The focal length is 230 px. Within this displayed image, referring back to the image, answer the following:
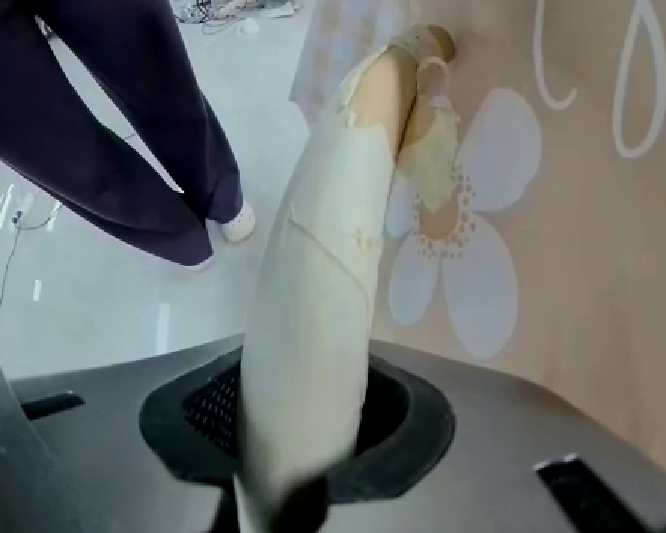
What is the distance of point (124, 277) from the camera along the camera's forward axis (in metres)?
0.601

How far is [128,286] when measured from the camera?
0.603 metres

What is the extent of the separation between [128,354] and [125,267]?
0.986ft

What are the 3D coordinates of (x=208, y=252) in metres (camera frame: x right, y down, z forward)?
(-0.369, -0.034, 0.621)

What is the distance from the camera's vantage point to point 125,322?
591mm

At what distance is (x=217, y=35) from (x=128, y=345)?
165.9cm

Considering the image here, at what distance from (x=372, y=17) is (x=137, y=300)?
0.924 metres

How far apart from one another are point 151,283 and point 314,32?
817 mm

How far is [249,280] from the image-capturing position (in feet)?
2.277

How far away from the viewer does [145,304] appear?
61.3 cm

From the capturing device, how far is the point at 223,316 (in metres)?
0.665

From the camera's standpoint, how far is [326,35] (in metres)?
0.242

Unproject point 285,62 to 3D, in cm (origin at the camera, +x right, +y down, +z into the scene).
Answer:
(-22.3, -104.9, 87.6)

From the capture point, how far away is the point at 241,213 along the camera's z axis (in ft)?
2.130

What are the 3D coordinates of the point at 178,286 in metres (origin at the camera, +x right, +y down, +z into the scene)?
(-0.490, 0.081, 0.642)

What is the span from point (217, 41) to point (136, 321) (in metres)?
1.501

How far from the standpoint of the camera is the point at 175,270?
644 mm

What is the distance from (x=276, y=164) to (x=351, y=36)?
2.071 ft
